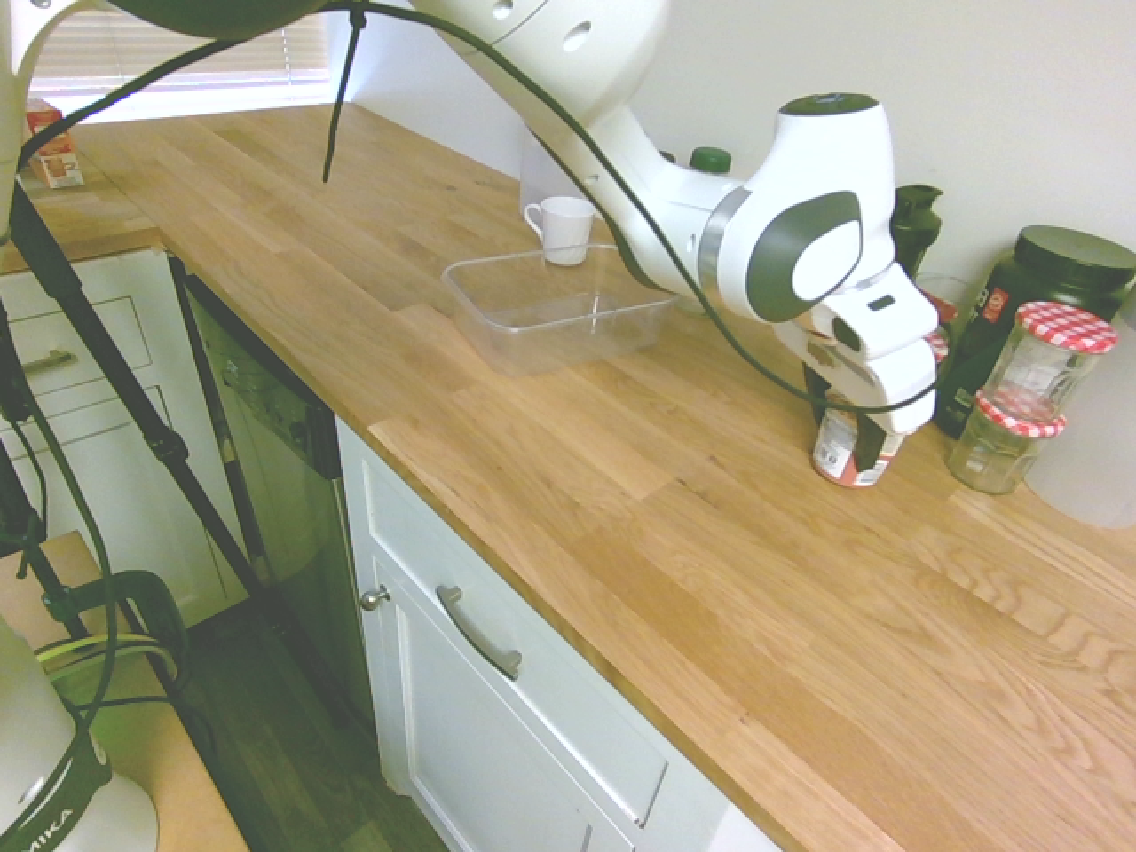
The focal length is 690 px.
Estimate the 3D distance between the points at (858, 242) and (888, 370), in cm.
10.8
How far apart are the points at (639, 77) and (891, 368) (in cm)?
31.1
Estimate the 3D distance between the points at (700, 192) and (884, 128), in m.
0.131
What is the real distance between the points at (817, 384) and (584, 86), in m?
0.443
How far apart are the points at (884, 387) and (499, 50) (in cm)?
37.9
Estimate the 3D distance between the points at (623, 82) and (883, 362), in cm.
31.3
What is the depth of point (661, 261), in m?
0.529
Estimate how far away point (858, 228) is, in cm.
47.4
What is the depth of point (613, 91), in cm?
34.1
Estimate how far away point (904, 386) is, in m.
0.535
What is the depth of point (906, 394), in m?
0.539
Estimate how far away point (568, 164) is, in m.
0.469
